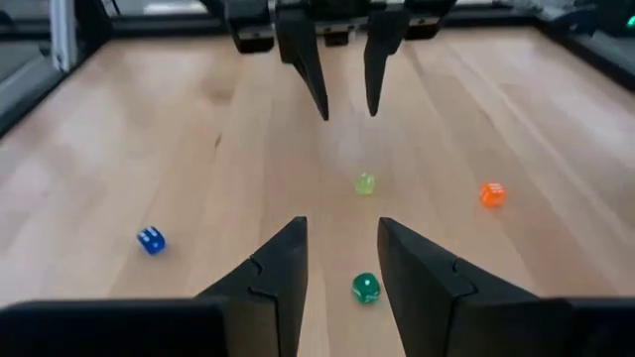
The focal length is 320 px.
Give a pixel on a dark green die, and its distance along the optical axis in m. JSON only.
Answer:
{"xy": [366, 289], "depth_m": 0.202}

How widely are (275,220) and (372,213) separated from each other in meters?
0.08

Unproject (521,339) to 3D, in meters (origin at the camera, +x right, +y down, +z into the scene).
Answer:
(0.028, 0.022, 0.043)

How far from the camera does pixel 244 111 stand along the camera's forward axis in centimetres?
37.0

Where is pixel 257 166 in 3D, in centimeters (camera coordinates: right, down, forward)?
(-5.5, -1.0, 30.2)

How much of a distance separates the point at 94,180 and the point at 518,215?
365 mm

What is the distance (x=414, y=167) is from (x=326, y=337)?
171mm

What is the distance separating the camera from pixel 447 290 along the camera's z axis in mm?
62

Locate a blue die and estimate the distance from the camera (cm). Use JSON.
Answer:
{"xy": [152, 241], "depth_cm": 22.9}

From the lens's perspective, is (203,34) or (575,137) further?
(203,34)

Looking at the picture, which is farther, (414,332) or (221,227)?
(221,227)

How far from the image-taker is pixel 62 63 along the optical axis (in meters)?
0.45

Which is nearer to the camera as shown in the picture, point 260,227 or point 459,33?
point 260,227

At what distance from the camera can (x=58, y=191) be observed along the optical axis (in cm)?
28.2

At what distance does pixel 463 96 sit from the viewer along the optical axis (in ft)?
1.26

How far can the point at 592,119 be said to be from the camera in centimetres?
34.4

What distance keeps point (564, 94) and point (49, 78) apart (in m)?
0.66

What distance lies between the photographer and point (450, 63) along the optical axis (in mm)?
445

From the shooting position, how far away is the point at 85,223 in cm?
25.6
